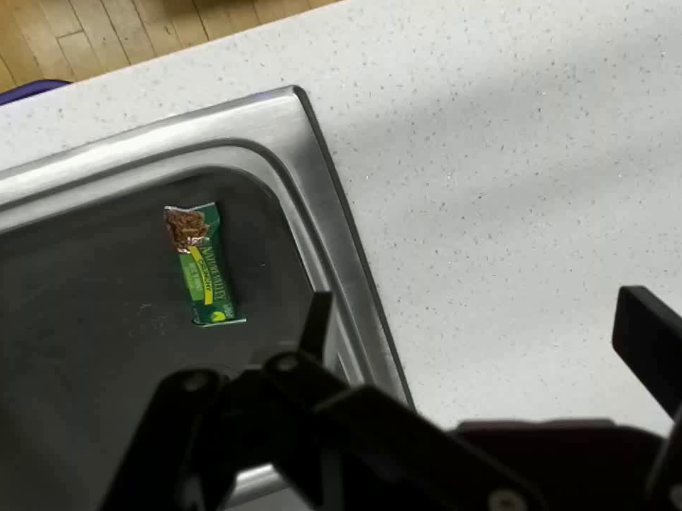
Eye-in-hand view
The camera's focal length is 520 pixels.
### Which is at less depth: the green packet near (207, 270) or the table near (521, 177)?
Going with the table.

### Which is at less depth: the sink near (283, 131) or the basin near (60, 298)?
Going with the sink.

### Which is at less depth: the spot at (125, 277) or the spot at (670, 50)?
Going with the spot at (670, 50).

### Which is at less depth: the spot at (318, 47) or the spot at (74, 280)?
Going with the spot at (318, 47).

### Which is at less depth: the spot at (511, 206) or the spot at (104, 65)?
Going with the spot at (511, 206).

